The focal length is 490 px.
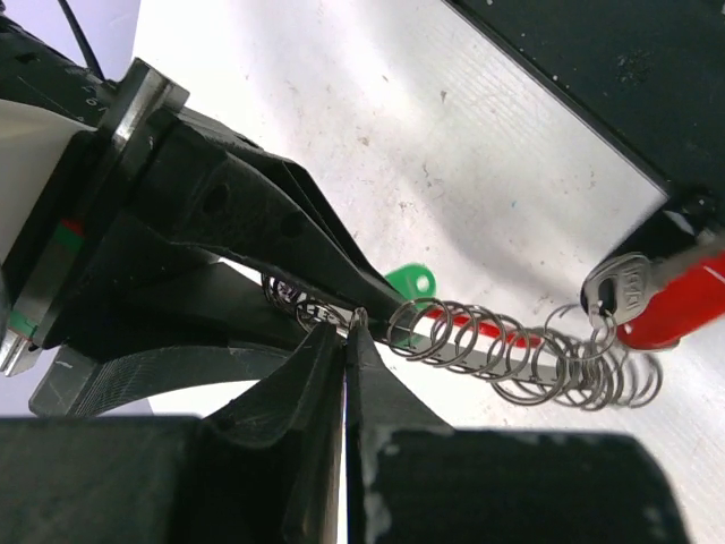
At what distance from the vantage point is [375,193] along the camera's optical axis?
33.5 cm

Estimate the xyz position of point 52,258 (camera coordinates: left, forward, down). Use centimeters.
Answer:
(6.7, 10.4, -0.3)

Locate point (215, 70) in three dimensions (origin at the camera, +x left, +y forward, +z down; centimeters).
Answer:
(14.3, 47.8, -19.6)

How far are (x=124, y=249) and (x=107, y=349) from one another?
2.4 centimetres

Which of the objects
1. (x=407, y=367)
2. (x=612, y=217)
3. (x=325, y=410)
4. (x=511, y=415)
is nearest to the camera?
(x=325, y=410)

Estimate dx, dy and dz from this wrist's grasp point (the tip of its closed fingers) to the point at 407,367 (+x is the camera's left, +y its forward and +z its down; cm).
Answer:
(-3.6, 18.4, 4.6)

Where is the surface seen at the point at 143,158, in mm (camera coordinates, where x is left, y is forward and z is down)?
(45, 100, -23)

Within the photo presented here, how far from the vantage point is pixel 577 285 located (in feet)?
0.783

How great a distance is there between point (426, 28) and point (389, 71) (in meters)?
0.036

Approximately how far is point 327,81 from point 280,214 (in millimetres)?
256

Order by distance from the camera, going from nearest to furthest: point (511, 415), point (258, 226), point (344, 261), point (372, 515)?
point (372, 515), point (258, 226), point (344, 261), point (511, 415)

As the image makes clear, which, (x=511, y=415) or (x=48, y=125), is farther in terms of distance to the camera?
(x=511, y=415)

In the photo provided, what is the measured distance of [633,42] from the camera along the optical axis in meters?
0.208

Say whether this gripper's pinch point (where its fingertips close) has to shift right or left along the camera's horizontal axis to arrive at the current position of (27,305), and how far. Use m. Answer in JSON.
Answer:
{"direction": "left", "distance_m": 0.068}

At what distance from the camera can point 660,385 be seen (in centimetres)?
21.6

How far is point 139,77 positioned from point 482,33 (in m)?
0.212

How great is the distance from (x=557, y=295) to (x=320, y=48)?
24.5cm

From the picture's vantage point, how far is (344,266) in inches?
6.15

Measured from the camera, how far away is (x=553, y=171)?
241mm

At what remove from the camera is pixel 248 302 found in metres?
0.172

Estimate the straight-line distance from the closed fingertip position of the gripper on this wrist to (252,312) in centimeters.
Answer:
3.7

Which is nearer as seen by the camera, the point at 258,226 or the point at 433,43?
the point at 258,226

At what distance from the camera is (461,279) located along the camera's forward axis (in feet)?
0.953

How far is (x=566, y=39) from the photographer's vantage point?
22.8 cm

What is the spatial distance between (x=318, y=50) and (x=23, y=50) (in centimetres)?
25.5

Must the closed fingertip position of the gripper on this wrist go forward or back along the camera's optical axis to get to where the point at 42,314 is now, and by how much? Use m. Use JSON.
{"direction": "back", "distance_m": 0.042}
